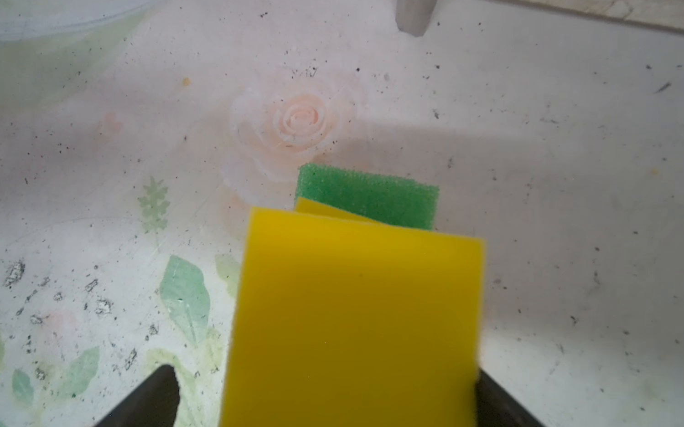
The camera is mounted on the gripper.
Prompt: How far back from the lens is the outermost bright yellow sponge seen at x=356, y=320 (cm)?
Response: 9.0 centimetres

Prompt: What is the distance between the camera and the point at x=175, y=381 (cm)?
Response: 9.0 centimetres

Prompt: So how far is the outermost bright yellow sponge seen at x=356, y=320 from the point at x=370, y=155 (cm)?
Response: 12.6 centimetres

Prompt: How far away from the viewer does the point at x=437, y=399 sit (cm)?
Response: 8.7 centimetres

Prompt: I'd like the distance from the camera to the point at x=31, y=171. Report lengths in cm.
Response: 20.0 centimetres

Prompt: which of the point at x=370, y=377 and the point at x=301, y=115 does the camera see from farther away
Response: the point at x=301, y=115

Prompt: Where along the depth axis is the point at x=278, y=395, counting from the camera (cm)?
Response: 8.7 centimetres

